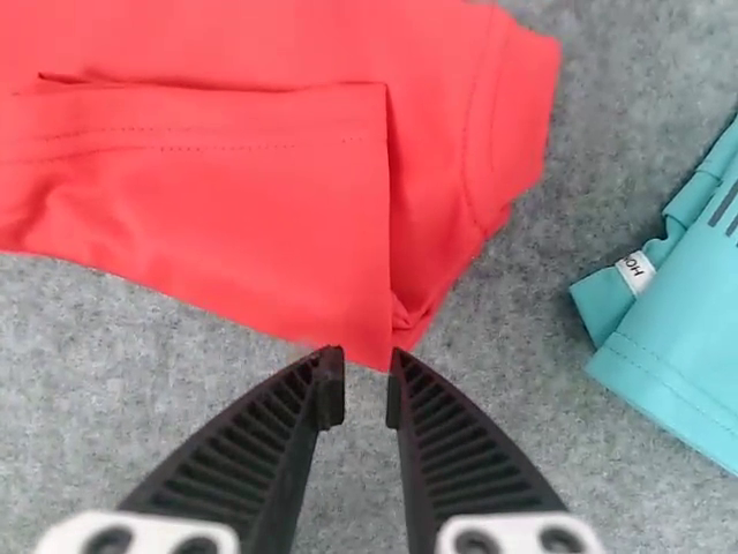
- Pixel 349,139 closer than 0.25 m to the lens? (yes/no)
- Yes
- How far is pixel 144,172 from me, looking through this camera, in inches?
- 5.9 in.
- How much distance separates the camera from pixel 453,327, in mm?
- Looks like 194 mm.
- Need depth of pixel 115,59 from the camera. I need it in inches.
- Looks like 6.4 in.
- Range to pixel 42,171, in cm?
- Looks like 14.3 cm.
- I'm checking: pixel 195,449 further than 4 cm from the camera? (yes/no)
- Yes
